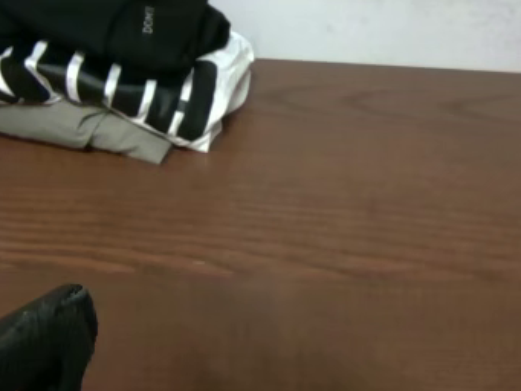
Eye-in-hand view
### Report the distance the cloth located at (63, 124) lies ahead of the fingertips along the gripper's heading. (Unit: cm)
28.9 cm

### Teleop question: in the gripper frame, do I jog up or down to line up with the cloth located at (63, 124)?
down

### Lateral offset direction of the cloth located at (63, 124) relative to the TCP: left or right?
left

